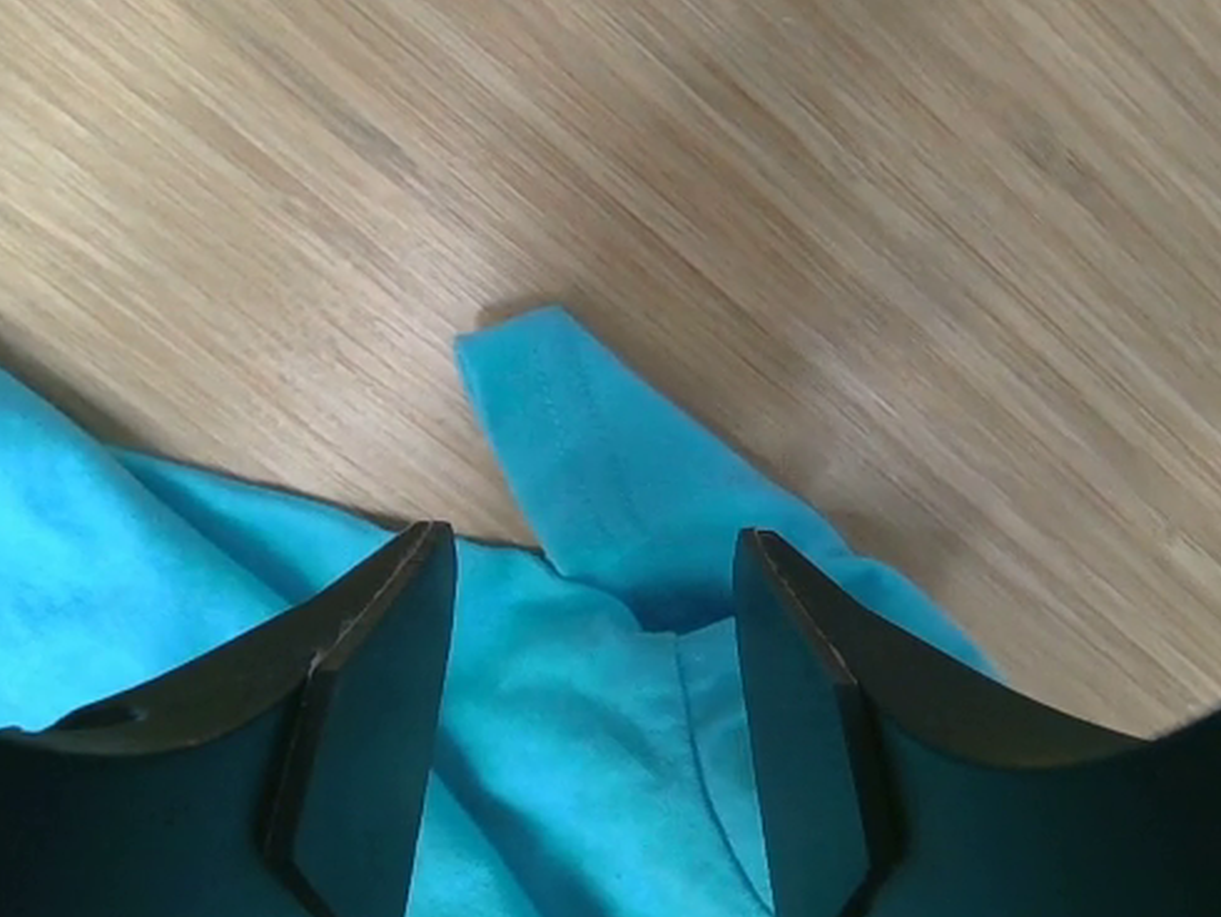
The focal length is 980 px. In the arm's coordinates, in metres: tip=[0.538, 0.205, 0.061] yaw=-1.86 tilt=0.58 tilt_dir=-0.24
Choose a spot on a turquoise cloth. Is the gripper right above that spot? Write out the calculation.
Turquoise cloth: pixel (8, 569)
Going straight down, the gripper lands at: (597, 479)
Gap right in the image ≈ -0.116 m
Gap up in the image ≈ -0.021 m
Image right, in the arm's axes = (cos(yaw), sin(yaw)) = (cos(-1.86), sin(-1.86)) = (-0.285, -0.958)
Image up, in the arm's axes = (-sin(yaw), cos(yaw)) = (0.958, -0.285)
Move = gap right × image right + gap up × image up = -0.116 × (-0.285, -0.958) + (-0.021) × (0.958, -0.285) = (0.013, 0.117) m
New position = tip + move = (0.538, 0.205) + (0.013, 0.117) = (0.551, 0.322) m
Length of the move = √(0.013² + 0.117²) = 0.118 m
Lined up (within 0.02 m)? 0.118 ≥ 0.02, so no
